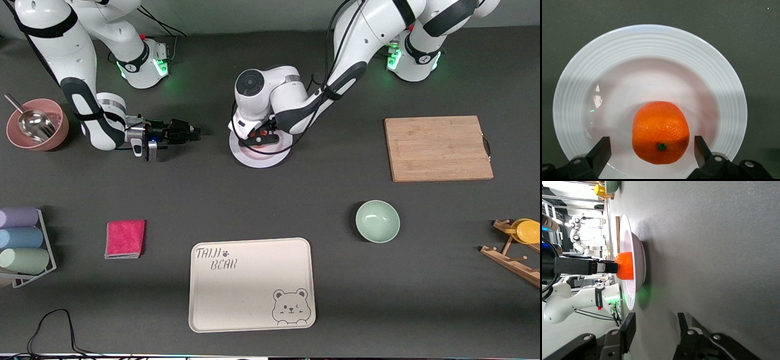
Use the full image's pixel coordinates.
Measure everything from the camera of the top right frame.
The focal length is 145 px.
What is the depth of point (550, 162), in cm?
21.7
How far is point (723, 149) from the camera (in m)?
0.18
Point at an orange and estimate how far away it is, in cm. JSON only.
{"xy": [660, 137], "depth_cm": 13.4}
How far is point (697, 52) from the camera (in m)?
0.14
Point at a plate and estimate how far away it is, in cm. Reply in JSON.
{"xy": [649, 41], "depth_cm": 14.3}
